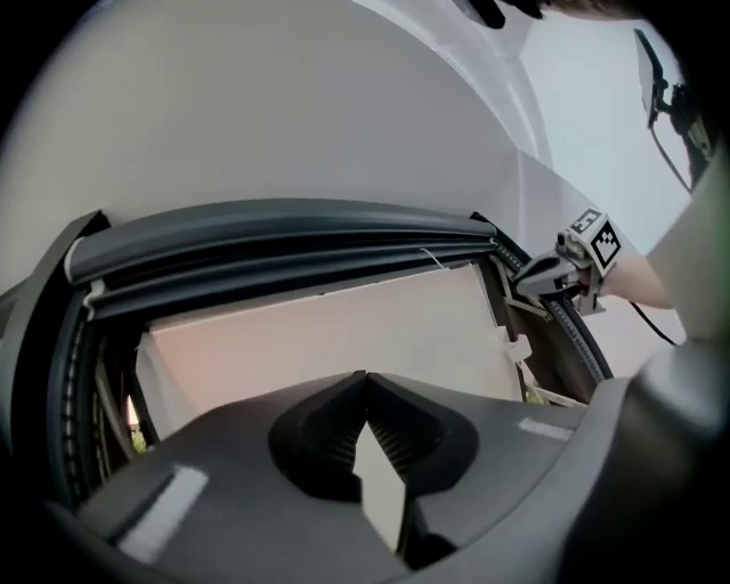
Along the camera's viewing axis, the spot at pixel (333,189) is 27.1 cm out.
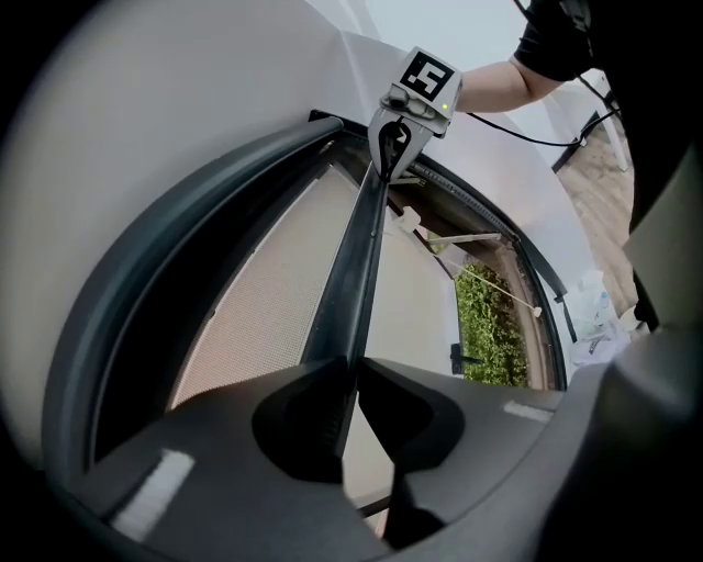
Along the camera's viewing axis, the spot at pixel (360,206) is 18.0 cm out.
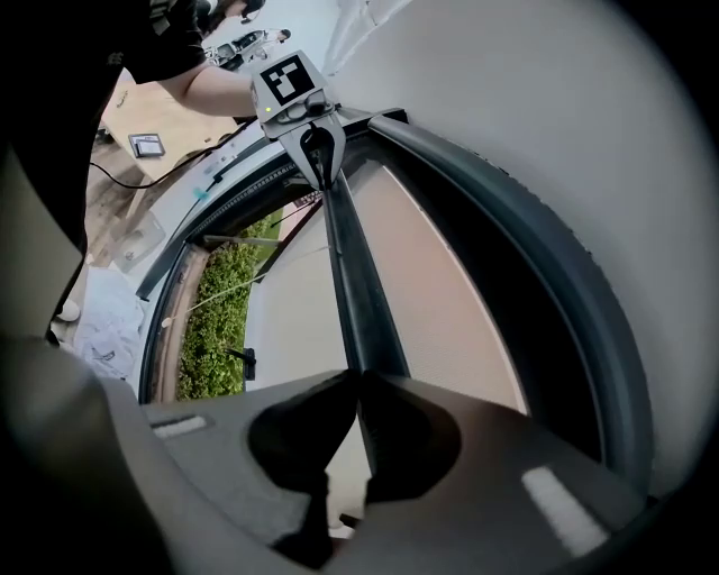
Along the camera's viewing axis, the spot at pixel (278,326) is 52.4 cm out.
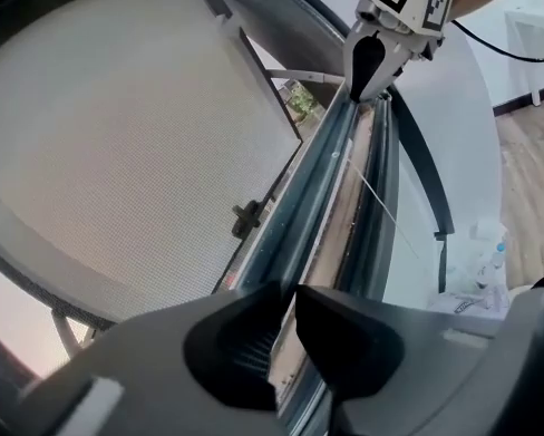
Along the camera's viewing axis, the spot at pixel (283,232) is 12.6 cm out.
